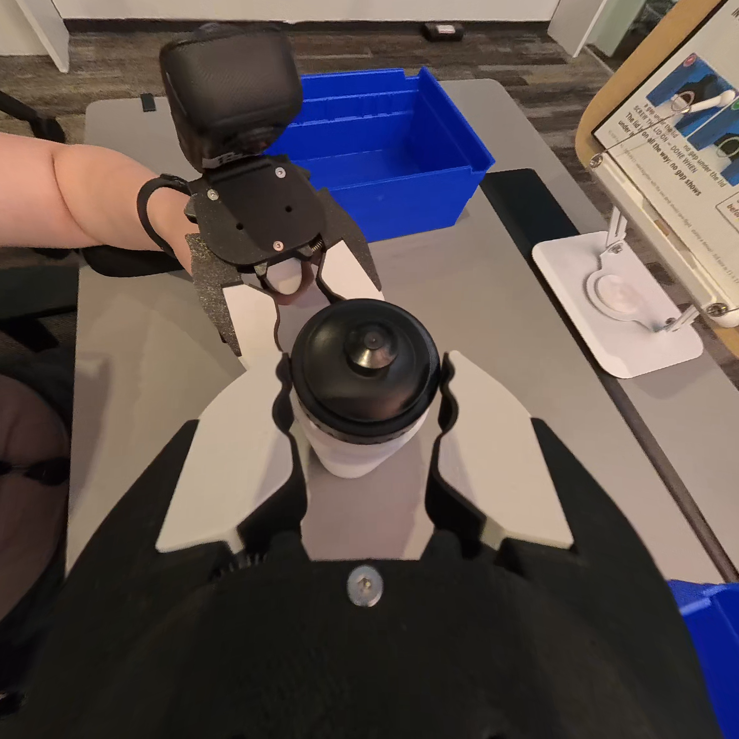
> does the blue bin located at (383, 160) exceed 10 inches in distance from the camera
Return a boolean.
true
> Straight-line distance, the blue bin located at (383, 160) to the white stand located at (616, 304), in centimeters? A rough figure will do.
41 centimeters
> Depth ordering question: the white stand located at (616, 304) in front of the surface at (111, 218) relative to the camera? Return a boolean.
false
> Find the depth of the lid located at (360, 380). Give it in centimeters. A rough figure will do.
12 centimeters
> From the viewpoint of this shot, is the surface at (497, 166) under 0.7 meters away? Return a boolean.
true
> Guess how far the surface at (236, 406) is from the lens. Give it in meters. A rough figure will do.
0.09 meters
